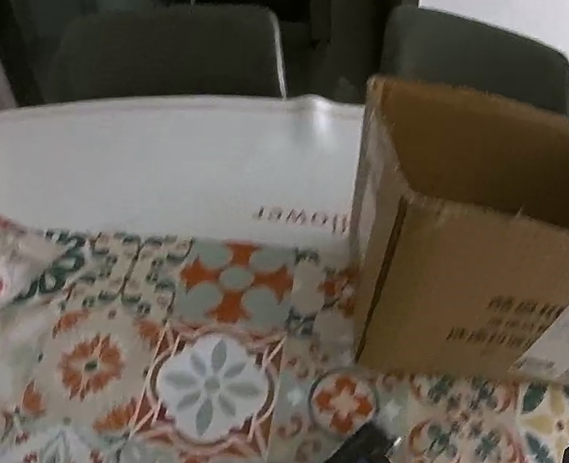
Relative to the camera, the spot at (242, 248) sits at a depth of 40cm.
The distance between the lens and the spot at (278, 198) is 46cm.
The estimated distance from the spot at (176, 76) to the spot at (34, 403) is 54cm.
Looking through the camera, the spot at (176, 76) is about 67cm away.
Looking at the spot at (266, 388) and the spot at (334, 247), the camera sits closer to the spot at (266, 388).
